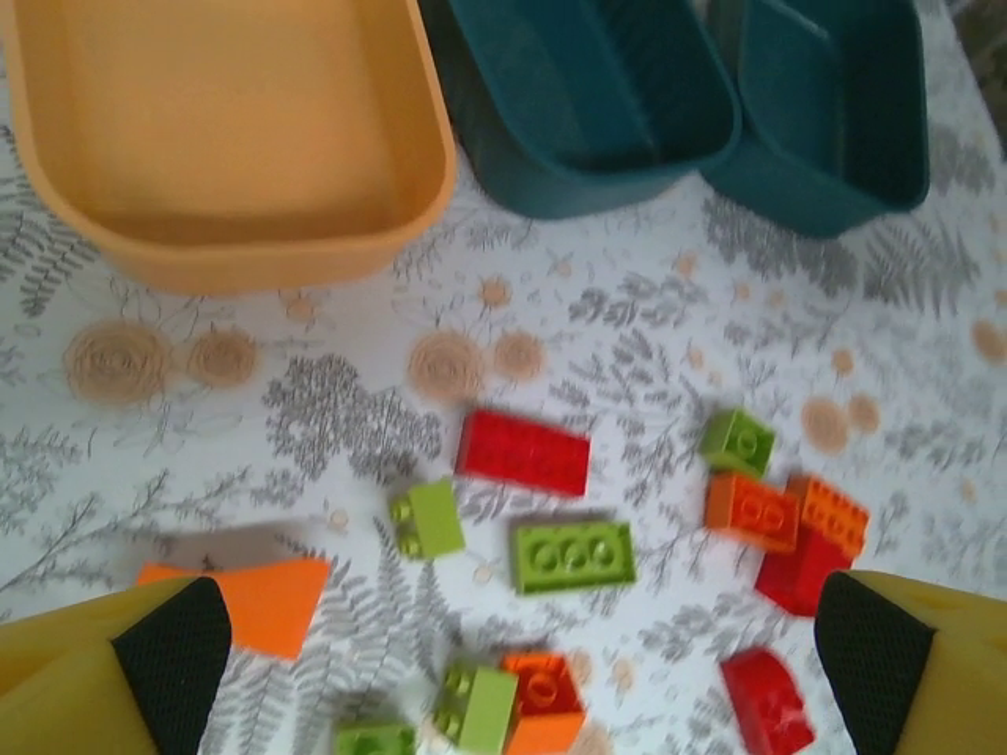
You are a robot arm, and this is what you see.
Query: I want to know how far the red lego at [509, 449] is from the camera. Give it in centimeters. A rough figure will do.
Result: Approximately 30 cm
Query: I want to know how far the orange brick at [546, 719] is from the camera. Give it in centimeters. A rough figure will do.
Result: Approximately 26 cm
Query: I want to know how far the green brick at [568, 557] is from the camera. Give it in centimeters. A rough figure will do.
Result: Approximately 30 cm
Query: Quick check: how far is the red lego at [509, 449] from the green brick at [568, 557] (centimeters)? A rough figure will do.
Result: Approximately 6 cm
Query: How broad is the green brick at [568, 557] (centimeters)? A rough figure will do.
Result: Approximately 3 cm
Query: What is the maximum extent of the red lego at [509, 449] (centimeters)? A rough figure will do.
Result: Approximately 7 cm
